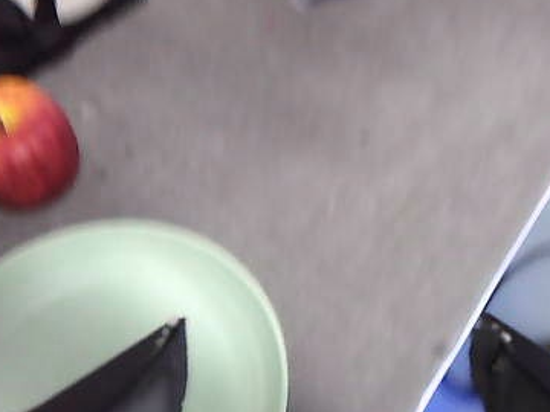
Prompt: From the camera's view, which side of the apple, left or right, is farther from the gripper?
Response: left

Prompt: Suppose a grasp at the current spot misses the apple. Seen from the camera, which side of the apple did the empty grasp land on, left or right?
Response: right

